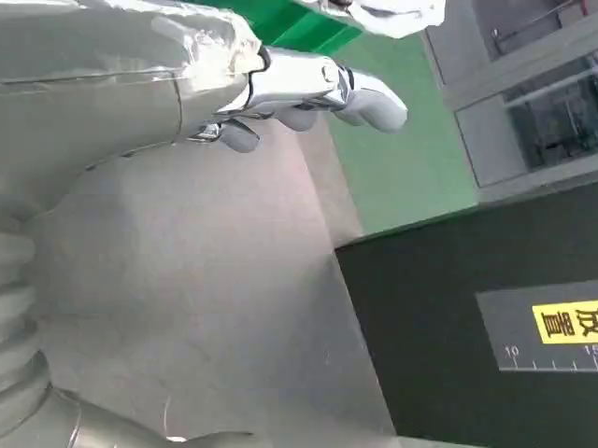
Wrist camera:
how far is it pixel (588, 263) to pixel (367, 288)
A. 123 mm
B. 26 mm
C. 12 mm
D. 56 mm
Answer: A
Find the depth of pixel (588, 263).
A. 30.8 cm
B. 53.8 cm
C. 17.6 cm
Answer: C
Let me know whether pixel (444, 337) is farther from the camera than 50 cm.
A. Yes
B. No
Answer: B
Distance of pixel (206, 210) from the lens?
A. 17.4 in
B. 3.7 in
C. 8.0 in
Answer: C
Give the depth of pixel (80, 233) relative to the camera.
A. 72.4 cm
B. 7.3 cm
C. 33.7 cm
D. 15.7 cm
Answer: D
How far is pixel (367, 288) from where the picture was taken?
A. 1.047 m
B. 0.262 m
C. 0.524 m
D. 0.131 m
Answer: B
